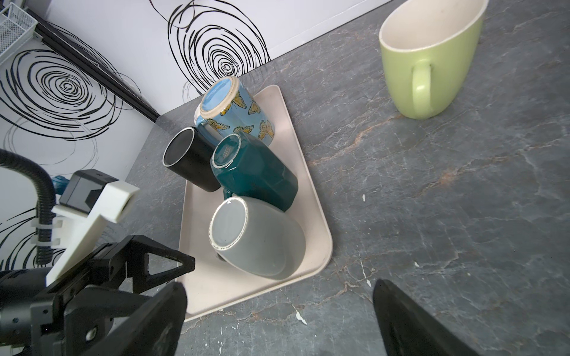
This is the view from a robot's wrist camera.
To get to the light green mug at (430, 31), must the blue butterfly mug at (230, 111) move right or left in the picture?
right
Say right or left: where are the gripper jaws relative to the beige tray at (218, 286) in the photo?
right
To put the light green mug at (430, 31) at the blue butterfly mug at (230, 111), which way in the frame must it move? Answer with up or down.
down
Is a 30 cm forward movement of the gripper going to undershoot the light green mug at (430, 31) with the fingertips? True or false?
False.
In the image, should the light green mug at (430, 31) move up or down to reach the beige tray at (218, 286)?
down
